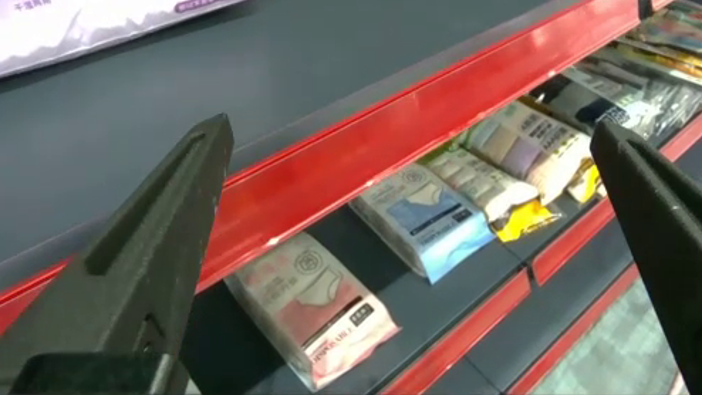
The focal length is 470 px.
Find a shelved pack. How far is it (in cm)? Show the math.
Location: (319, 316)
Edge pixels: (269, 340), (350, 274)
Size in the image = sqrt((350 - 269)^2 + (340 - 274)^2) = 104 px
Real size: about 12.8 cm
Depth = focal length * real size / size in the image = 470 * 12.8 / 104 = 57.8 cm
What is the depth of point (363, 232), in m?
0.69
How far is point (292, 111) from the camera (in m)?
0.23
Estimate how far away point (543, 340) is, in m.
0.99
